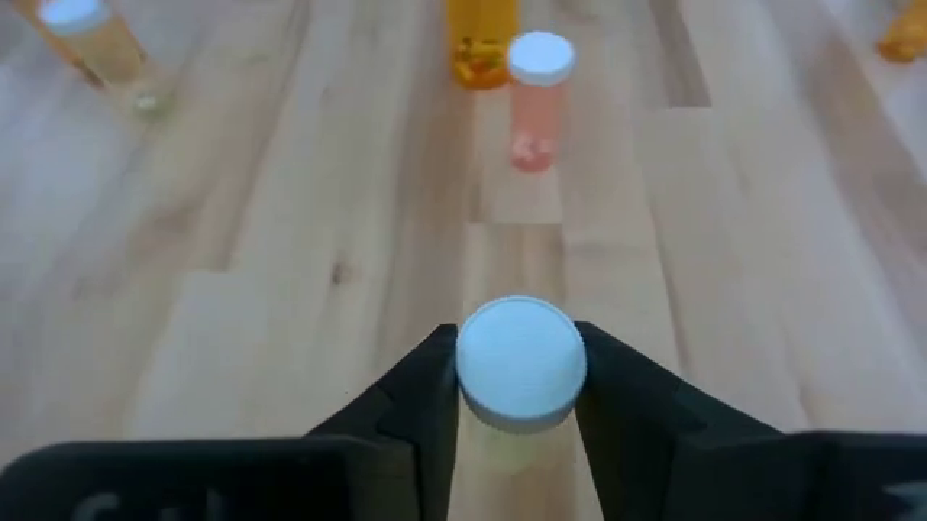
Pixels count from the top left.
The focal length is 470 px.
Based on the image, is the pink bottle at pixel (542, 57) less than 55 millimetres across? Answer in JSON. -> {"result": true}
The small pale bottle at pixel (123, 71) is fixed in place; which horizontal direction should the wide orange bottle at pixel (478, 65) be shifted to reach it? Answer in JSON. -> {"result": "left"}
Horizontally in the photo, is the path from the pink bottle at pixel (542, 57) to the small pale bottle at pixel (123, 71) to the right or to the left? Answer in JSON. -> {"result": "left"}
